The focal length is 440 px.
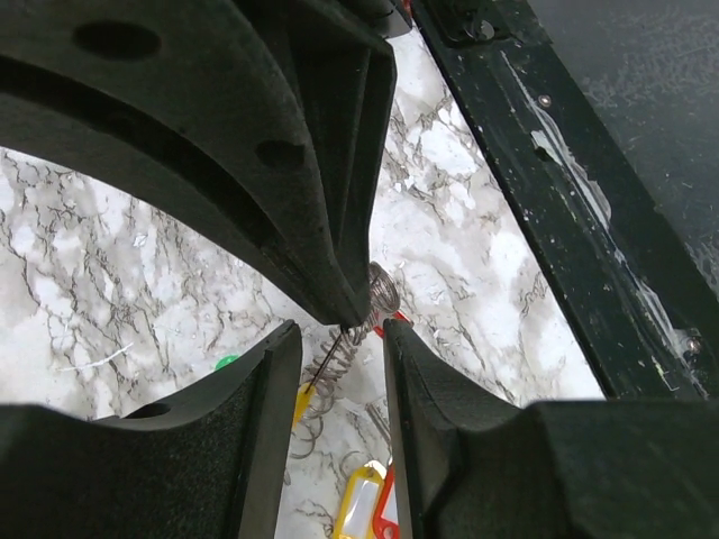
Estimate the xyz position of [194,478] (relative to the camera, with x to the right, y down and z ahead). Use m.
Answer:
(-0.021, 0.025, 0.054)

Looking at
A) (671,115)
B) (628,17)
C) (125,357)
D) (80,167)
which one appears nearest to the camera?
(80,167)

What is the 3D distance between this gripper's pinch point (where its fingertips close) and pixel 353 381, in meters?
0.14

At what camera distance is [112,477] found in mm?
42

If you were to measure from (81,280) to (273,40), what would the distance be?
0.28 m

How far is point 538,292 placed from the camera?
12.82 inches

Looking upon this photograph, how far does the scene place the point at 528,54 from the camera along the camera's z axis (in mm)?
428

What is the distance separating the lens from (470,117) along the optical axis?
388mm

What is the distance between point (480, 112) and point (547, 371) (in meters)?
0.23

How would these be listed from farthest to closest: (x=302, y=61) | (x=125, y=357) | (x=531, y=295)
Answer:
(x=531, y=295) → (x=125, y=357) → (x=302, y=61)

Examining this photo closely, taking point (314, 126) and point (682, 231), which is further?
point (682, 231)

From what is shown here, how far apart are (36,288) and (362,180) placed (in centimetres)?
25.4

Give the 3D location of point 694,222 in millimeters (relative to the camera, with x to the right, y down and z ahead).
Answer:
(284, -45, 373)

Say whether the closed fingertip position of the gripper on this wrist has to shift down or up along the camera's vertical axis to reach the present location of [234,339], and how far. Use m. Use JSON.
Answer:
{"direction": "down", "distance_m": 0.022}

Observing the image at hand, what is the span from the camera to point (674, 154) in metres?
0.40

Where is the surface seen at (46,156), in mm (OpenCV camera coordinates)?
(-53, -20, 73)

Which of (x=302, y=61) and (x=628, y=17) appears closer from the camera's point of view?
(x=302, y=61)

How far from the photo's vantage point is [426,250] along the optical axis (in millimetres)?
326

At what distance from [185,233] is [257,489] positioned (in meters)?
0.25

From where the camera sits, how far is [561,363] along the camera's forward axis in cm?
30.5

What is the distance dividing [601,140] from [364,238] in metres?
0.35

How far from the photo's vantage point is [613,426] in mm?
32

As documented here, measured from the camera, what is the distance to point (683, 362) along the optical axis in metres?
0.32

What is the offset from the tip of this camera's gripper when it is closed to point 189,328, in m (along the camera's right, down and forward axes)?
(-0.103, 0.015, 0.129)

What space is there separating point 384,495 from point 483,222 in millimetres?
208

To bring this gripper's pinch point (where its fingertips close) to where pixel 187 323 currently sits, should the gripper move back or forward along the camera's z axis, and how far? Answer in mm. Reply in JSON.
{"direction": "forward", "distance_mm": 130}

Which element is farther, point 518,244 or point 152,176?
point 518,244
